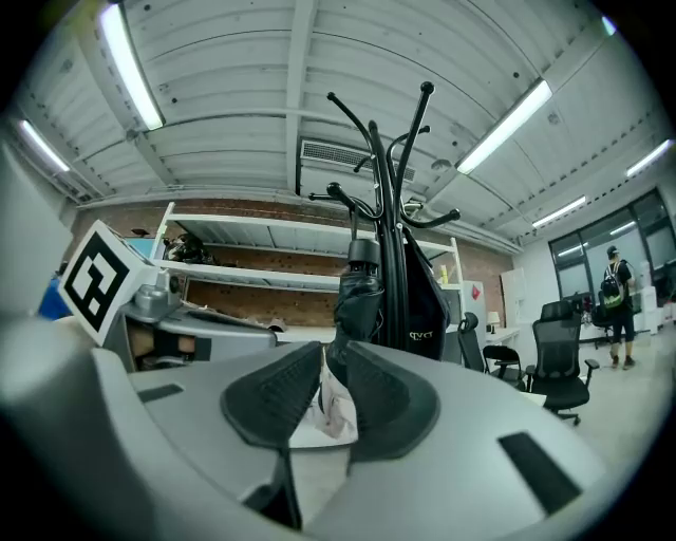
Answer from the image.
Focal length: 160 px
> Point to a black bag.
(424, 309)
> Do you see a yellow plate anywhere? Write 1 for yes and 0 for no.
0
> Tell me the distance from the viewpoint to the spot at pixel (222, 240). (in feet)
5.1
